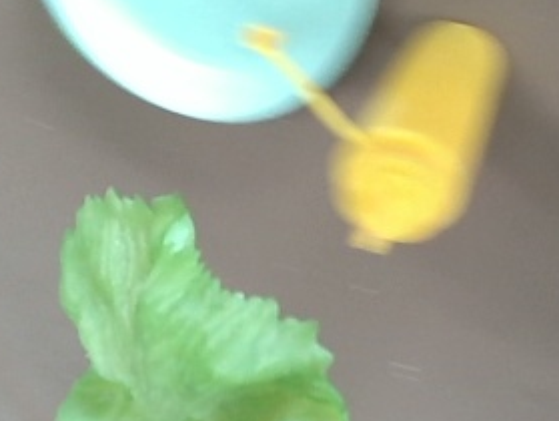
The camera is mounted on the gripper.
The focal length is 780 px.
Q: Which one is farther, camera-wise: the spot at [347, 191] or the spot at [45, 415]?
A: spot at [45, 415]
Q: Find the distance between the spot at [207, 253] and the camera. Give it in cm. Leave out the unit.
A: 55.4
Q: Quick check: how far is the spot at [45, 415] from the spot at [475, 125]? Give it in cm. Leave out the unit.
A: 53.6
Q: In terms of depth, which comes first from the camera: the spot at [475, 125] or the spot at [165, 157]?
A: spot at [475, 125]
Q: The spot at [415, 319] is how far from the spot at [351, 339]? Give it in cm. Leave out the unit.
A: 5.3
